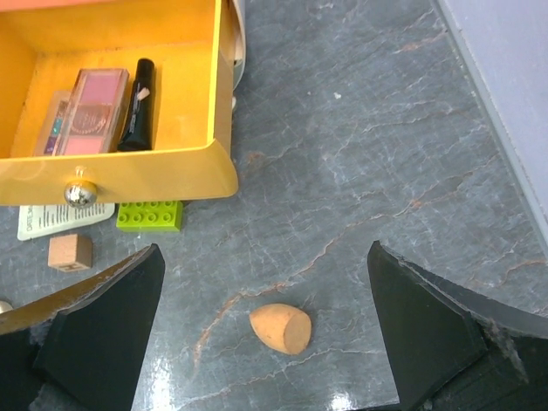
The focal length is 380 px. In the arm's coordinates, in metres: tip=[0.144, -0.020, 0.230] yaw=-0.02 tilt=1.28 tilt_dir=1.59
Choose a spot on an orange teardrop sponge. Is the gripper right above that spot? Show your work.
Orange teardrop sponge: pixel (281, 328)
Going straight down, the gripper lands at: (293, 313)
Gap right in the picture ≈ -0.011 m
Gap up in the picture ≈ -0.012 m
Picture right, in the arm's axes = (cos(yaw), sin(yaw)) = (cos(-0.02), sin(-0.02)) = (1.000, -0.020)
Picture up, in the arm's axes = (-sin(yaw), cos(yaw)) = (0.020, 1.000)
Move = gap right × picture right + gap up × picture up = -0.011 × (1.000, -0.020) + (-0.012) × (0.020, 1.000) = (-0.011, -0.012) m
Target = tip + move = (0.144, -0.020) + (-0.011, -0.012) = (0.133, -0.032) m
Length of the move = √((-0.011)² + (-0.012)²) = 0.016 m
Lined up (within 0.02 m)? 0.016 < 0.02, so yes
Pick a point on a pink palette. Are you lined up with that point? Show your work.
Pink palette: pixel (94, 109)
Going straight down, the gripper lands at: (293, 313)
Gap right in the picture ≈ -0.164 m
Gap up in the picture ≈ 0.163 m
Picture right, in the arm's axes = (cos(yaw), sin(yaw)) = (cos(-0.02), sin(-0.02)) = (1.000, -0.020)
Picture up, in the arm's axes = (-sin(yaw), cos(yaw)) = (0.020, 1.000)
Move = gap right × picture right + gap up × picture up = -0.164 × (1.000, -0.020) + 0.163 × (0.020, 1.000) = (-0.161, 0.166) m
Target = tip + move = (0.144, -0.020) + (-0.161, 0.166) = (-0.017, 0.146) m
Length of the move = √((-0.161)² + 0.166²) = 0.231 m
Lined up (within 0.02 m)? 0.231 ≥ 0.02, so no
